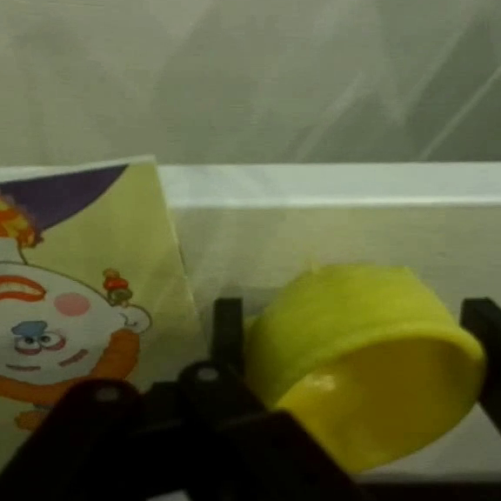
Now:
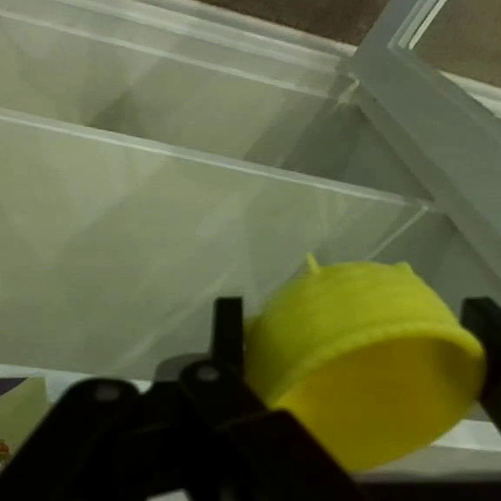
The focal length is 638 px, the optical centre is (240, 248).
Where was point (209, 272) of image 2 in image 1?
[336, 80]
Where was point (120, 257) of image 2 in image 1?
[226, 78]
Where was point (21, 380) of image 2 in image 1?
[120, 170]
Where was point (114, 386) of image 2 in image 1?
on the gripper
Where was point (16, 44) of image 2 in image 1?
out of view
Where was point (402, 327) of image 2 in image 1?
moved
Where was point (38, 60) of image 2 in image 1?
out of view
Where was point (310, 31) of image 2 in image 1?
out of view
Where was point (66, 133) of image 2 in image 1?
out of view
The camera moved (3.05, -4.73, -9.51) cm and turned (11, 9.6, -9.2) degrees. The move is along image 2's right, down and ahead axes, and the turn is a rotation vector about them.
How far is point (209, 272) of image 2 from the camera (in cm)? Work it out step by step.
Match in image 1: (336, 80)
Lens distortion: small
Corrected for the turn = (336, 80) rotated by (-11, -9.6, 9.2) degrees = (242, 215)
Parallax in y = 215 - 272 = -57 px
Pixels from centre = 215 - 248 = -33 px
Depth = (focal length * move down - pixels from centre * move ahead) / parallax = (638 * (-4.73) - (-33) * (-9.51)) / (-57) = (-3017.74 - 313.83) / (-57) = -3331.57 / (-57) = 58.4 cm
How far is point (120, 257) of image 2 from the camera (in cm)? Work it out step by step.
Match in image 1: (226, 78)
Lens distortion: small
Corrected for the turn = (226, 78) rotated by (-11, -9.6, 9.2) degrees = (137, 194)
Parallax in y = 194 - 257 = -63 px
Pixels from centre = 194 - 248 = -54 px
Depth = (focal length * move down - pixels from centre * move ahead) / parallax = (638 * (-4.73) - (-54) * (-9.51)) / (-63) = (-3017.74 - 513.54) / (-63) = -3531.28 / (-63) = 56.1 cm
